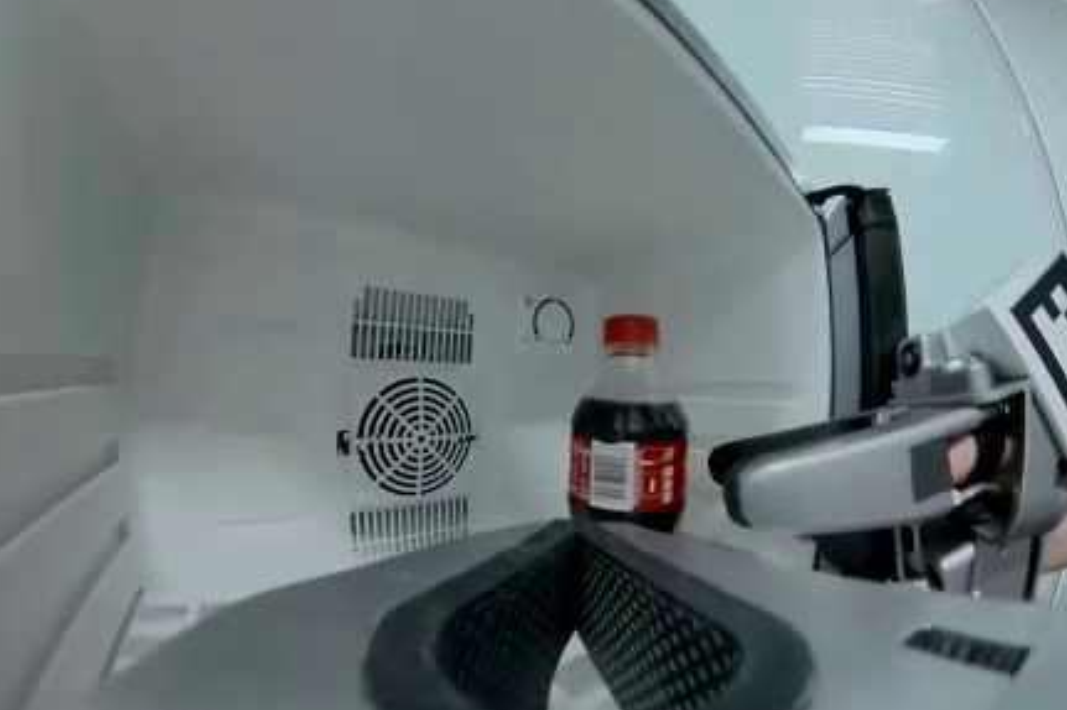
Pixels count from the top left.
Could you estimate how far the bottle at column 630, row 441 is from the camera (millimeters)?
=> 166
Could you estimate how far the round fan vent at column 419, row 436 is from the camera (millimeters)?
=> 239
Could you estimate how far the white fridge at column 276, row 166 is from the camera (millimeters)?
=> 141
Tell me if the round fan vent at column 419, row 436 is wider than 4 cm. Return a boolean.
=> True
